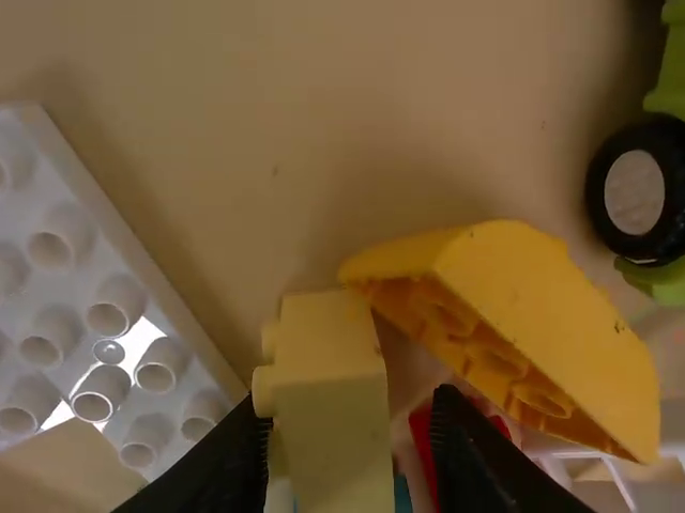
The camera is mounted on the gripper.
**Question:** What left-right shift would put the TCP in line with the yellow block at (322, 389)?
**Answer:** Left: 5mm.

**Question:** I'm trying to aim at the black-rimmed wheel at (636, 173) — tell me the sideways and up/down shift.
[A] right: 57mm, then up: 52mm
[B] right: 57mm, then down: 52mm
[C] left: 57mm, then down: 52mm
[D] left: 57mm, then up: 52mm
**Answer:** A

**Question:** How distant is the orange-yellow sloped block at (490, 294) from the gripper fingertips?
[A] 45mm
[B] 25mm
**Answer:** A

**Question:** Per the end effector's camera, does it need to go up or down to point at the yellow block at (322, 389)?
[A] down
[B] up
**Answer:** B

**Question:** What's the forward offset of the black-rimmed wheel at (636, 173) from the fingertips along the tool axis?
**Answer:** 13mm.

